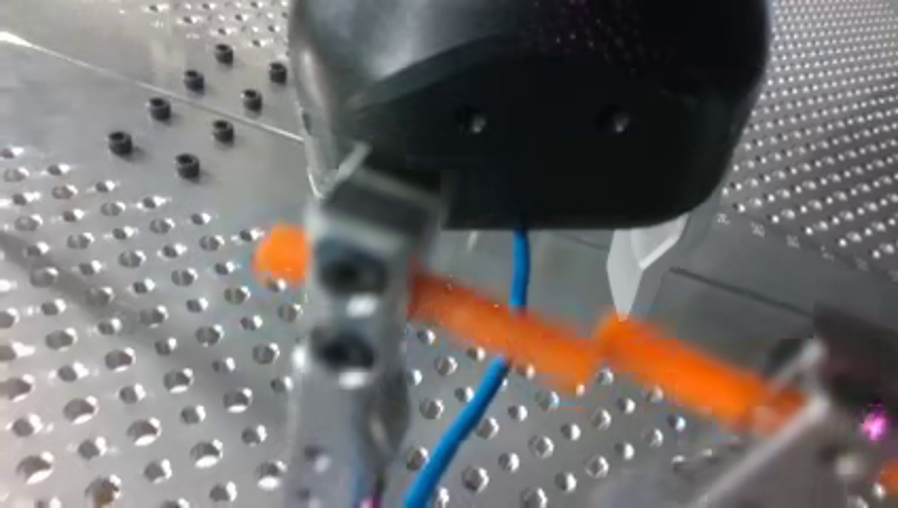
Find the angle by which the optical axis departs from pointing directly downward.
approx. 47°

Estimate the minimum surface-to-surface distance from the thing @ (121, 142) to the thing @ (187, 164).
approx. 2.0 centimetres

